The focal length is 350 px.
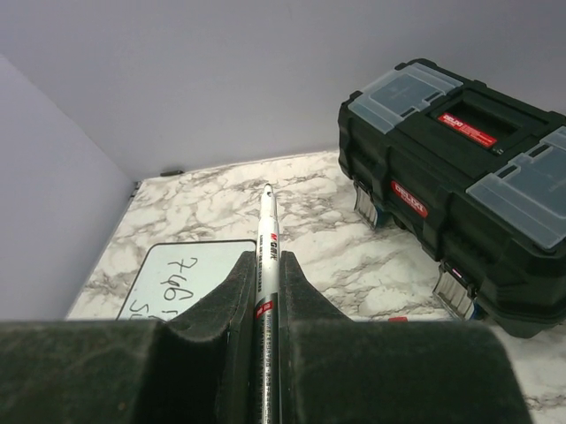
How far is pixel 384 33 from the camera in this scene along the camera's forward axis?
0.607 metres

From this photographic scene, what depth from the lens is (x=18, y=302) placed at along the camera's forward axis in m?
0.760

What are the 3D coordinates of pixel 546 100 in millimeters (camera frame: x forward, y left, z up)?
(651, -496, 216)

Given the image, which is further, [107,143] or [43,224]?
[107,143]

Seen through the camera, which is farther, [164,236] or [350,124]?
[164,236]

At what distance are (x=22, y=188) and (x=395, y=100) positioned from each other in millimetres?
824

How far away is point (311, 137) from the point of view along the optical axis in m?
0.829

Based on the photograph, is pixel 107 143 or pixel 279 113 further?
pixel 107 143

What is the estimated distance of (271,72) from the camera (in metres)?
0.710

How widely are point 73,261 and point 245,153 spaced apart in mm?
524

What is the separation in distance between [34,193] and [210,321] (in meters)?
0.934

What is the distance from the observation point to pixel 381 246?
2.060 feet

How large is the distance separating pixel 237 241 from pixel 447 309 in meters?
0.432

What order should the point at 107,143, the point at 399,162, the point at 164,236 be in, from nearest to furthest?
1. the point at 399,162
2. the point at 164,236
3. the point at 107,143

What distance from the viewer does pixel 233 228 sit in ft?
2.593

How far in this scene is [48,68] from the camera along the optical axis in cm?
79.7

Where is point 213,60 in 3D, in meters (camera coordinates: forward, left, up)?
(0.710, 0.148, 0.316)

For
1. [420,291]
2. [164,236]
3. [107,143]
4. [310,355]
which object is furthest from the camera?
[107,143]

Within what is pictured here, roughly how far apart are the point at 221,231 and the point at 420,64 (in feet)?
1.710

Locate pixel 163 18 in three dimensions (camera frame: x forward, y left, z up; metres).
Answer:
(0.654, 0.233, 0.373)

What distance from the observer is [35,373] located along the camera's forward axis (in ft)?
0.114

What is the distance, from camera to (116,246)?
90.3 centimetres

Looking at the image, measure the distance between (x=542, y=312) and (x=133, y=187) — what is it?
106.3cm
